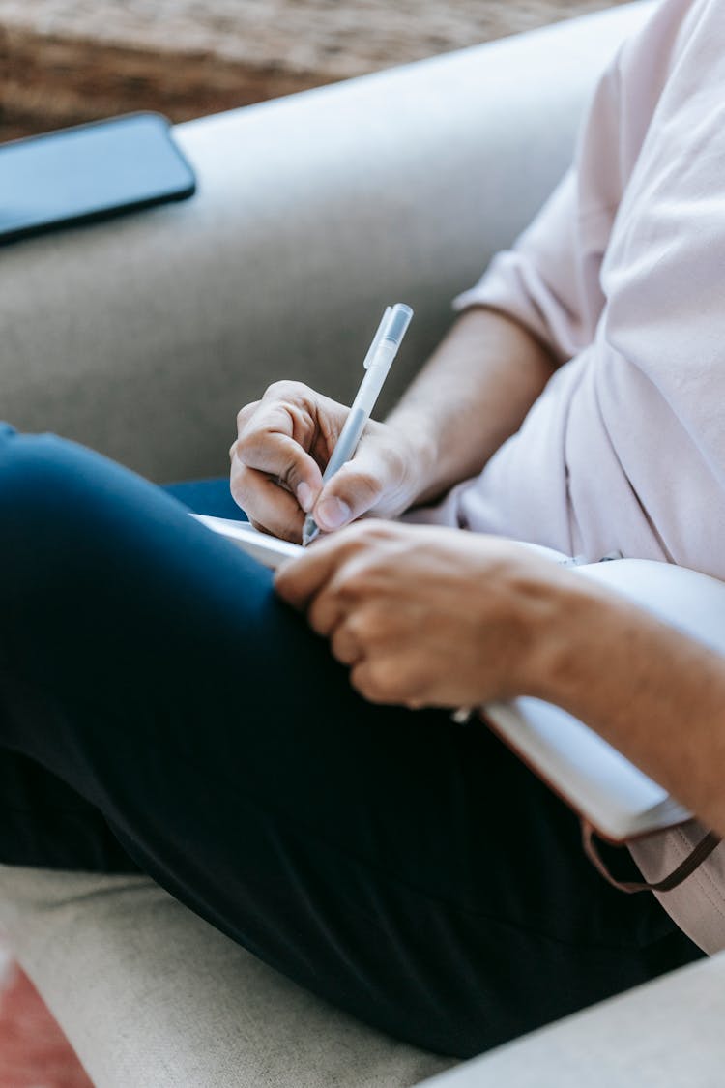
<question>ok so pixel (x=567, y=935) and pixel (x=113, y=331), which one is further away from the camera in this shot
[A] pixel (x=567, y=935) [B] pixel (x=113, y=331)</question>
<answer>B</answer>
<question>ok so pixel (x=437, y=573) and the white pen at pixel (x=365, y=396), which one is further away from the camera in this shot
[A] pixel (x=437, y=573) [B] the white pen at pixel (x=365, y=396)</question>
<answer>B</answer>
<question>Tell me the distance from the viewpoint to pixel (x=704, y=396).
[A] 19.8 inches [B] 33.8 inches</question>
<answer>B</answer>
